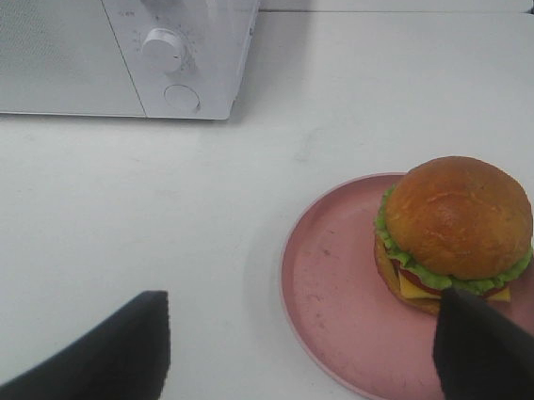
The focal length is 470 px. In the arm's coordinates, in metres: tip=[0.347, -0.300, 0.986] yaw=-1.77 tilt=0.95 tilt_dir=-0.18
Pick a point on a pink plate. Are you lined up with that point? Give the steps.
Pink plate: pixel (331, 296)
Going straight down, the gripper lands: below the image
Gap right in the image ≈ 0.023 m
Gap up in the image ≈ 0.113 m
Image right, in the arm's axes = (cos(yaw), sin(yaw)) = (cos(-1.77), sin(-1.77)) = (-0.198, -0.980)
Image up, in the arm's axes = (-sin(yaw), cos(yaw)) = (0.980, -0.198)
Move = gap right × image right + gap up × image up = 0.023 × (-0.198, -0.980) + 0.113 × (0.980, -0.198) = (0.106, -0.045) m
New position = tip + move = (0.347, -0.300) + (0.106, -0.045) = (0.453, -0.345) m
Length of the move = √(0.106² + (-0.045)²) = 0.115 m
Lined up (within 0.02 m)? 0.115 ≥ 0.02, so no
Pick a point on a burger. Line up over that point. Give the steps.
Burger: pixel (457, 234)
Going straight down, the gripper lands: below the image
Gap right in the image ≈ 0.107 m
Gap up in the image ≈ 0.121 m
Image right, in the arm's axes = (cos(yaw), sin(yaw)) = (cos(-1.77), sin(-1.77)) = (-0.198, -0.980)
Image up, in the arm's axes = (-sin(yaw), cos(yaw)) = (0.980, -0.198)
Move = gap right × image right + gap up × image up = 0.107 × (-0.198, -0.980) + 0.121 × (0.980, -0.198) = (0.097, -0.129) m
New position = tip + move = (0.347, -0.300) + (0.097, -0.129) = (0.444, -0.429) m
Length of the move = √(0.097² + (-0.129)²) = 0.161 m
Lined up before moving (within 0.02 m)? 0.161 ≥ 0.02, so no
